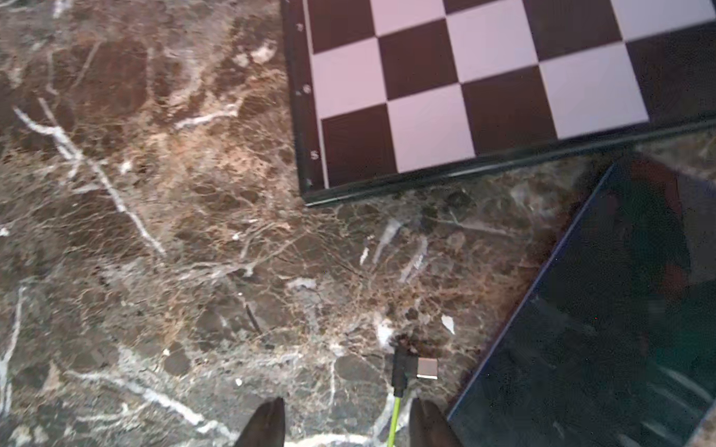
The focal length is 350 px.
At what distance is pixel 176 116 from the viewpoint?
21.4cm

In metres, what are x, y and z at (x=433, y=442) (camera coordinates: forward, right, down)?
(0.076, 0.016, 0.043)

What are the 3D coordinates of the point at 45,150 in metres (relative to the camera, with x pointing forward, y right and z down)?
(0.230, -0.215, -0.047)

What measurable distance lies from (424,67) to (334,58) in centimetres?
4.3

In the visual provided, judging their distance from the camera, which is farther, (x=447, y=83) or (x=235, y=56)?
(x=235, y=56)

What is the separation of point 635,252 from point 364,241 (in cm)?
11.7

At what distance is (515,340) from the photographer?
0.155 metres

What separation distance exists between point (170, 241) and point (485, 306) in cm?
17.5

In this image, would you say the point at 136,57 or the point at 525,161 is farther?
the point at 136,57

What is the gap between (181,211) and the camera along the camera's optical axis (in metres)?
0.203

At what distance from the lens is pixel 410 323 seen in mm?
170

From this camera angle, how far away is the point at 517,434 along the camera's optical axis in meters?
0.149

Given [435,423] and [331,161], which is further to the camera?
[331,161]

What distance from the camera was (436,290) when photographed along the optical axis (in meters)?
0.170

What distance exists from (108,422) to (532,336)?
224 mm

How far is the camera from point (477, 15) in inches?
6.20

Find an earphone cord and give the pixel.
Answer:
(389, 439)

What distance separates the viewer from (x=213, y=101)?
0.211 metres

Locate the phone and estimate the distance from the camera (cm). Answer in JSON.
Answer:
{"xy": [632, 358], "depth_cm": 14.6}
